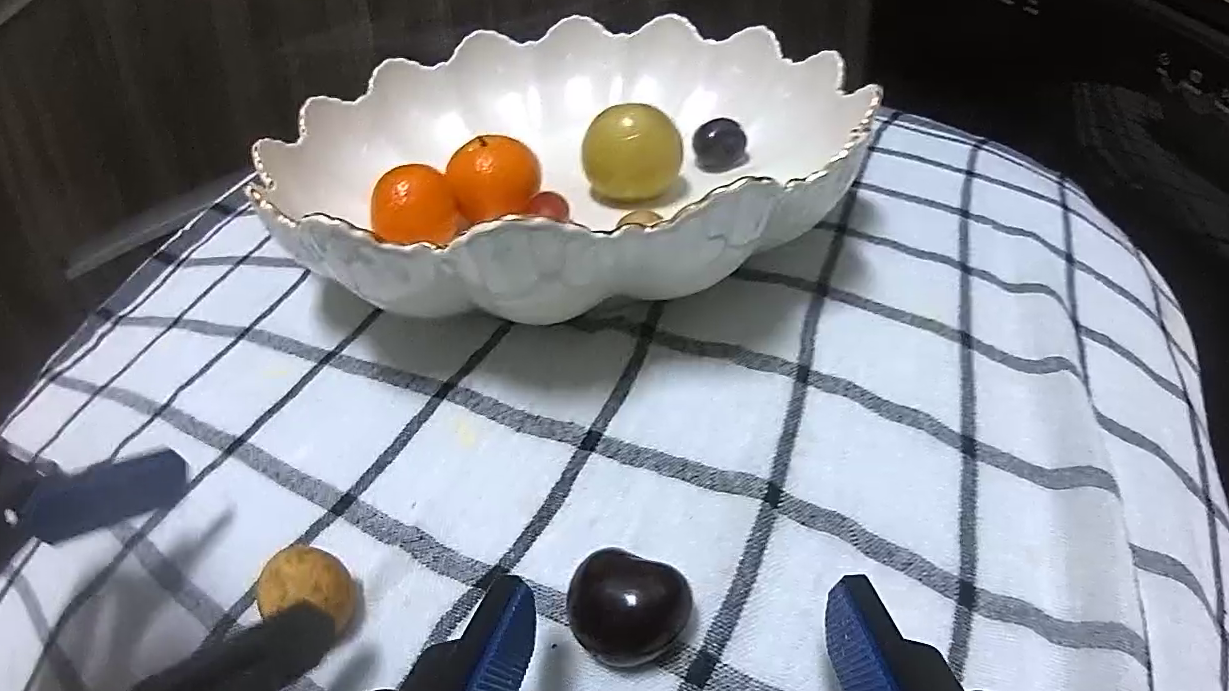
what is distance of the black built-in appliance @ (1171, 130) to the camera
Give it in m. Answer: Close to 0.284 metres.
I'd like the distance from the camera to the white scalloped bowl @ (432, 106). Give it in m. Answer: Estimated at 0.316 metres.
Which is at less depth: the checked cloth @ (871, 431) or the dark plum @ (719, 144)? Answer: The checked cloth, I think.
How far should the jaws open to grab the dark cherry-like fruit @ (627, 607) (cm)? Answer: Maybe 2.8 centimetres.
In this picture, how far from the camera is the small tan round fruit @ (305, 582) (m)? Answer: About 0.127 metres from the camera.
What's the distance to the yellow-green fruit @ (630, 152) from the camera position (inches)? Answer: Looks like 10.0 inches.
